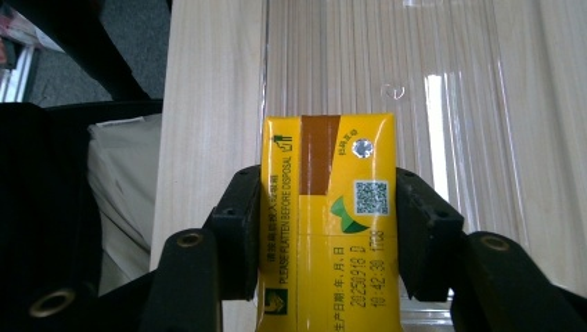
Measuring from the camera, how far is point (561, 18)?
0.704 ft

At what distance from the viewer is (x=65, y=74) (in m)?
0.959

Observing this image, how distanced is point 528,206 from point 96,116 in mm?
502

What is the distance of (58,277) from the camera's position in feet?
0.817

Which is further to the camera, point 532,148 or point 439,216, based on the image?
point 532,148

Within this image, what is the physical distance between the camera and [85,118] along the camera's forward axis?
42.9 cm

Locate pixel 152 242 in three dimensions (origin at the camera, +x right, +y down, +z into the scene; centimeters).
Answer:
(-9.4, 5.2, 20.1)

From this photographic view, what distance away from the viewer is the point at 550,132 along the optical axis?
19.7 centimetres

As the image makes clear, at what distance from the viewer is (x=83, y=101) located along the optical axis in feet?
3.063

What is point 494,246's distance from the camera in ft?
0.203

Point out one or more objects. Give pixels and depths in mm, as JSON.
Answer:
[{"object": "yellow drink carton", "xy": [327, 228], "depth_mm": 71}]

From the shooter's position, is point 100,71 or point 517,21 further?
point 100,71

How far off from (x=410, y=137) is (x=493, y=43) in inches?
3.74

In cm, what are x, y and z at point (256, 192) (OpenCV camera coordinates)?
(-0.9, 0.7, 7.7)

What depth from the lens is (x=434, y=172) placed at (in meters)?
0.197

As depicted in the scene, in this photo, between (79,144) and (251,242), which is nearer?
(251,242)

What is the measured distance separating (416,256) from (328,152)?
0.103ft

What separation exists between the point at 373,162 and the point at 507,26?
22.0 cm
